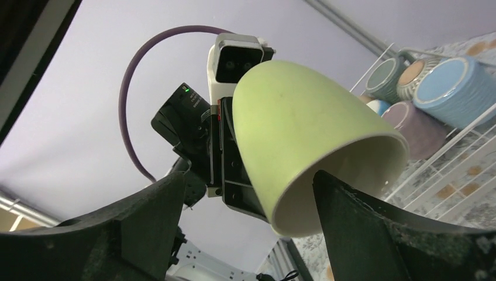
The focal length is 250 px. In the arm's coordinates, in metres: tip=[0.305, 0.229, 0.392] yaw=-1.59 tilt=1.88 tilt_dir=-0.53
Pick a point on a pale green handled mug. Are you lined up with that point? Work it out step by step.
Pale green handled mug: pixel (309, 130)
Going straight down, the gripper lands at: (294, 201)
Offset right in the picture: about 0.044 m
Offset up in the picture: about -0.029 m, ignoring height (the point only appears above the landing spot because of the viewpoint)
Picture right, in the arm's axes = (cos(yaw), sin(yaw)) = (cos(-1.59), sin(-1.59)) = (-0.019, -1.000)
Picture up, in the arm's axes = (-sin(yaw), cos(yaw)) = (1.000, -0.019)
Move = offset right * picture right + offset up * picture up = 0.044 * (-0.019, -1.000) + (-0.029) * (1.000, -0.019) = (-0.030, -0.043) m
Goal = tip + move = (0.305, 0.229) + (-0.030, -0.043) = (0.275, 0.186) m
Length of the move = sqrt((-0.030)^2 + (-0.043)^2) = 0.052 m
Lined up (within 0.02 m)? 0.052 >= 0.02, so no
